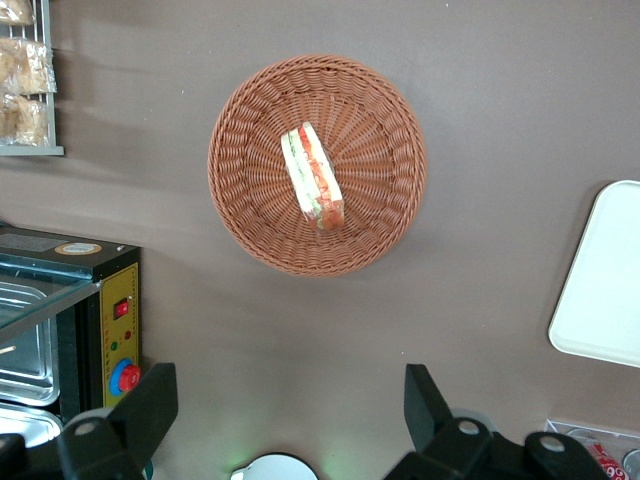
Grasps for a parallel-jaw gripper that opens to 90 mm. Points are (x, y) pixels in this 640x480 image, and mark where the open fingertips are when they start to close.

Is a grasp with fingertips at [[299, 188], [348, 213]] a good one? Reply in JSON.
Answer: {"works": false, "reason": "slips"}

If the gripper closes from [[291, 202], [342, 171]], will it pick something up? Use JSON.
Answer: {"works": true}

